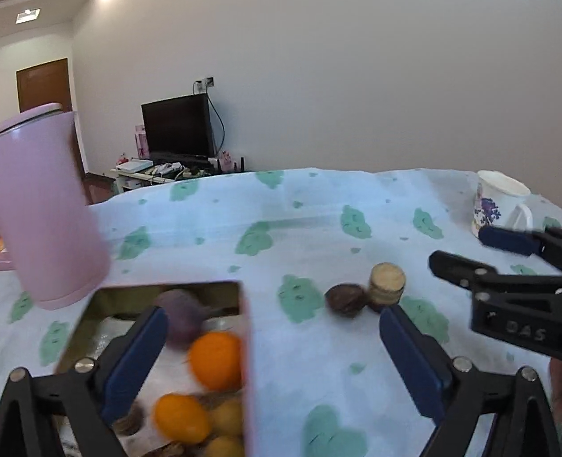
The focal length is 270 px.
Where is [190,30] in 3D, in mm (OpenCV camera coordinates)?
(-636, -1423, 1483)

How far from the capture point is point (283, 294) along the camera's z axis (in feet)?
0.892

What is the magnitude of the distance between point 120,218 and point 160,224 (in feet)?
0.241

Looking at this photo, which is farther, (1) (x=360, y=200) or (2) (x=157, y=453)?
(1) (x=360, y=200)

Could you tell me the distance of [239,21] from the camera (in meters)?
1.299

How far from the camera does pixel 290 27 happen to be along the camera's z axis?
1.192 metres

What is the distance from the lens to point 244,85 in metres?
1.500

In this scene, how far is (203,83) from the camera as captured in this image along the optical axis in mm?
1618

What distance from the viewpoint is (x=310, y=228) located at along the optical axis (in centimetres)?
37.9

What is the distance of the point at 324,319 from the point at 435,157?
122.3 cm

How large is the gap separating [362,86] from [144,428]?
143.2 centimetres

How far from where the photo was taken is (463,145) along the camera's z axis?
1.034 meters

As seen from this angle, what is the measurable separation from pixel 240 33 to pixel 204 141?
0.754m

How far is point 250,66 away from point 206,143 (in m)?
0.574

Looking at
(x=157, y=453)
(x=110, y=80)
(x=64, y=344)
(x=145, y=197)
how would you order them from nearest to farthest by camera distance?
1. (x=157, y=453)
2. (x=64, y=344)
3. (x=145, y=197)
4. (x=110, y=80)

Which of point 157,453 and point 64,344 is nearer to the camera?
point 157,453

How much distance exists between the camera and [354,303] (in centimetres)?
23.0

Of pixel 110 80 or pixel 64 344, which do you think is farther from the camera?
pixel 110 80

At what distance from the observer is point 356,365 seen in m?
0.194

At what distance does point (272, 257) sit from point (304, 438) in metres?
0.216

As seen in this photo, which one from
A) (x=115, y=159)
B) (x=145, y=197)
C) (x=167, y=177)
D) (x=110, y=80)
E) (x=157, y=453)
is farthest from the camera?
(x=115, y=159)

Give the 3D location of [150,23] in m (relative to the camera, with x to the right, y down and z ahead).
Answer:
(-1.079, -1.737, 1.613)

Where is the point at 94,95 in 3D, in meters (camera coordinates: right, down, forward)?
(-2.270, -1.645, 2.469)
